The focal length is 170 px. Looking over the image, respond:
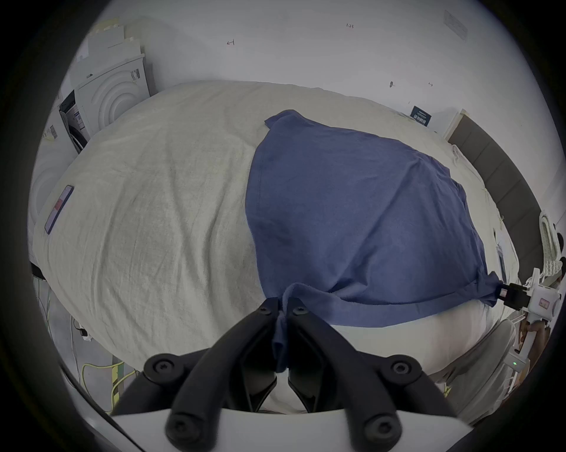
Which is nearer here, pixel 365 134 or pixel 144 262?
pixel 144 262

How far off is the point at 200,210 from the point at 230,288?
11.7 cm

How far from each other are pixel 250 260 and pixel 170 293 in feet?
0.350

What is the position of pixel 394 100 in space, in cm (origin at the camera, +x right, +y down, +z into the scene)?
(71.8, -81.7, 71.4)

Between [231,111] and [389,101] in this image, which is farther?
[389,101]

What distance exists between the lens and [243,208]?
22.6 centimetres

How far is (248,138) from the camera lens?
1.035ft

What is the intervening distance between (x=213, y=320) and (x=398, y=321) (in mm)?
227

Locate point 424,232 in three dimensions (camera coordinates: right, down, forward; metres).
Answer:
(0.265, 0.012, 0.241)

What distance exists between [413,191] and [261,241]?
0.339m

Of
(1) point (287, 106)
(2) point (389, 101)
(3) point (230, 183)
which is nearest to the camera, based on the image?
(3) point (230, 183)

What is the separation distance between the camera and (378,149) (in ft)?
1.171

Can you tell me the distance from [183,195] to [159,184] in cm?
6.5

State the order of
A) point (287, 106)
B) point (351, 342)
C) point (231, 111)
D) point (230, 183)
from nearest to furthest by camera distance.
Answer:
point (351, 342) → point (230, 183) → point (231, 111) → point (287, 106)

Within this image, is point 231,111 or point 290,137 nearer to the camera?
point 290,137

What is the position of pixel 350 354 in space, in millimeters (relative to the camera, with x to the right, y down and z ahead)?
(27, 51, 51)

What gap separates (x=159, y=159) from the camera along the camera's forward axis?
26.4cm

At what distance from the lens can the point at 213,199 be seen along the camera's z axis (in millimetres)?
229

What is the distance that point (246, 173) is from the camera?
0.861 ft

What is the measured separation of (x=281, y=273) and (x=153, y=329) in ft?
0.563

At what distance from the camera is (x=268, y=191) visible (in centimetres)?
24.4

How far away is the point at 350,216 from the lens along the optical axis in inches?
8.99

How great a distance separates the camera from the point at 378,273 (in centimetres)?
19.2
